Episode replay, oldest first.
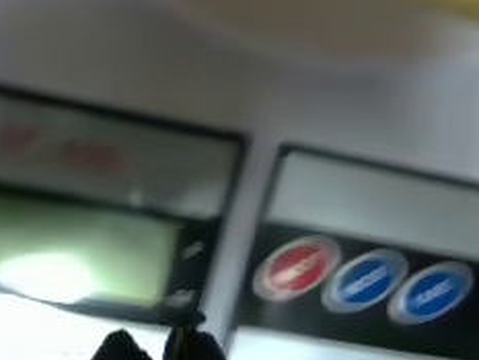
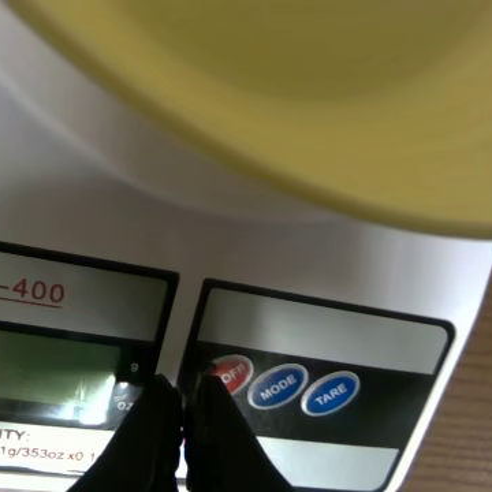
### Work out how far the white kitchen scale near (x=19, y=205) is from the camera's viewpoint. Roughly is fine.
8 centimetres

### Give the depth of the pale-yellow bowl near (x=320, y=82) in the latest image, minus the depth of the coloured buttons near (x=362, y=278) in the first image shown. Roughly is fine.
-4 centimetres

